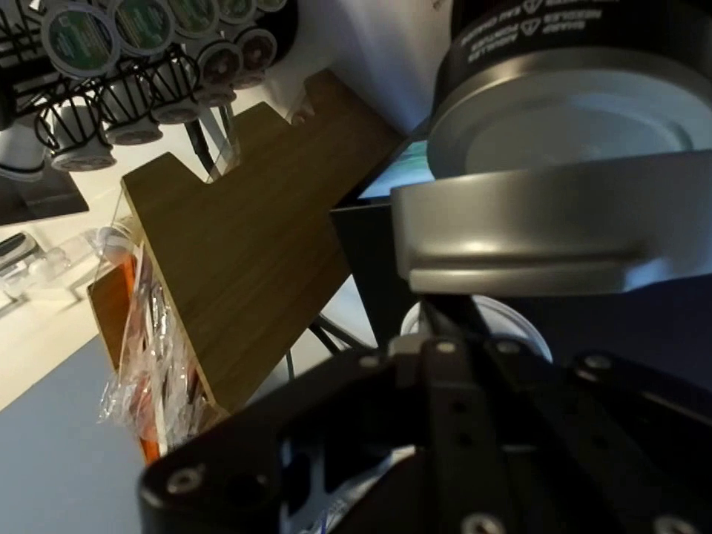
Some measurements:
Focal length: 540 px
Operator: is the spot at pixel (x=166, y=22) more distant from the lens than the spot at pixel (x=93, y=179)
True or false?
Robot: False.
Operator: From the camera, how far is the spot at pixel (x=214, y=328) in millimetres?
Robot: 373 mm.
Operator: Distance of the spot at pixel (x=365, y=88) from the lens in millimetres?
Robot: 631 mm.
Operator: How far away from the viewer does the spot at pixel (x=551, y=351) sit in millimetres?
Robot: 306 mm.
